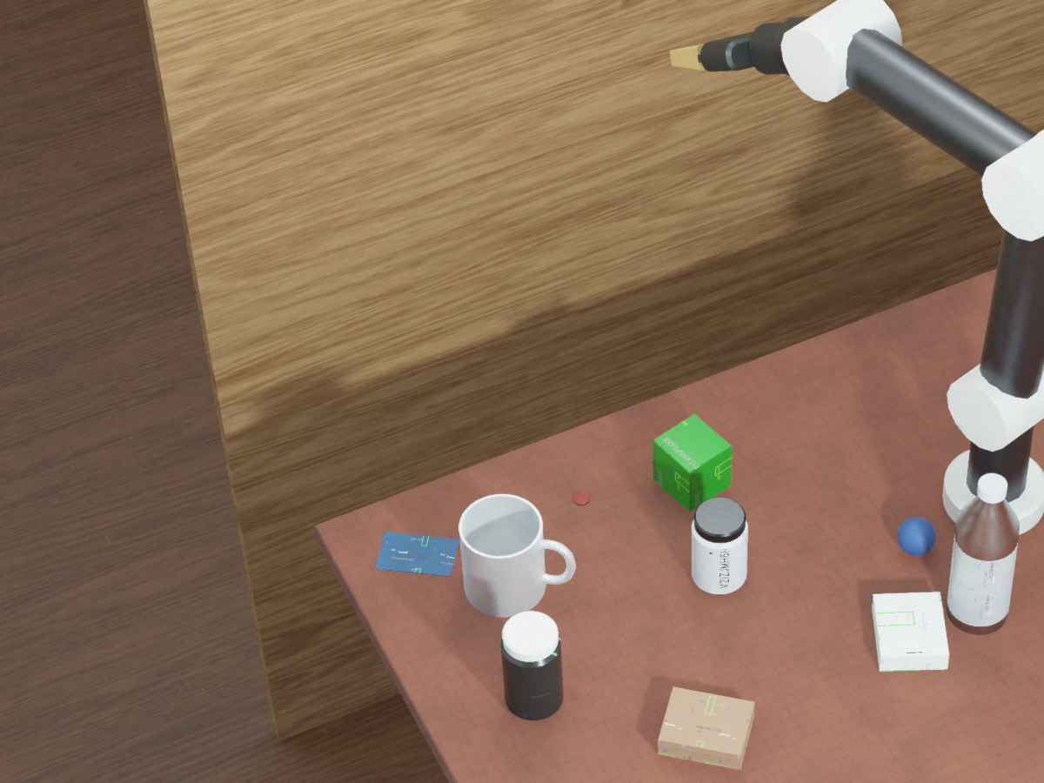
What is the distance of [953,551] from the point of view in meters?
3.03

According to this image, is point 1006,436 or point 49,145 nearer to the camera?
point 1006,436

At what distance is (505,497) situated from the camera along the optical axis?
10.224 ft

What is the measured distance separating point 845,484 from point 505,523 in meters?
0.40

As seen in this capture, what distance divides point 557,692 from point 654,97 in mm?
819

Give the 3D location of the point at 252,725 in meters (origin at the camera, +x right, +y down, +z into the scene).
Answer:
(-0.381, 0.472, 4.026)

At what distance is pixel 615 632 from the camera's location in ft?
10.21

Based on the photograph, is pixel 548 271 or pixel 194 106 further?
pixel 548 271

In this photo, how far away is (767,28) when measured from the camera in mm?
3096

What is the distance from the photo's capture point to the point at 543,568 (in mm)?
3123

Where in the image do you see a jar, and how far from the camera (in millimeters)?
(719, 545), 3076 millimeters

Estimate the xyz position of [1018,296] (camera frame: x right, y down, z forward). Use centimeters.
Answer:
(50.9, -9.8, 291.8)

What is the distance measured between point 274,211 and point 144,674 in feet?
3.38

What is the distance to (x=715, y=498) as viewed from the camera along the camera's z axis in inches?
121.98

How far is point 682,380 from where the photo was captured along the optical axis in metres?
3.85

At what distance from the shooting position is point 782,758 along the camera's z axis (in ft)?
9.80

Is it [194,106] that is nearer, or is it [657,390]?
[194,106]

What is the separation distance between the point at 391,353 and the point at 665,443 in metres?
0.50
